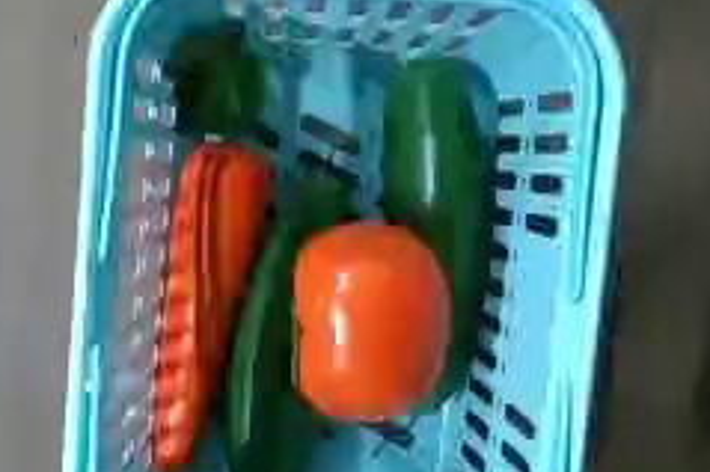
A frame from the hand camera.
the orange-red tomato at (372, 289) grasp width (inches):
2.6
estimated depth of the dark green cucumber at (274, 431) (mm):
549
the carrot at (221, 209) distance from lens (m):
0.537
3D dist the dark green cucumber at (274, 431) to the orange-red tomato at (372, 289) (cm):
10.4
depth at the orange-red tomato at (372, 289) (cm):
48.1
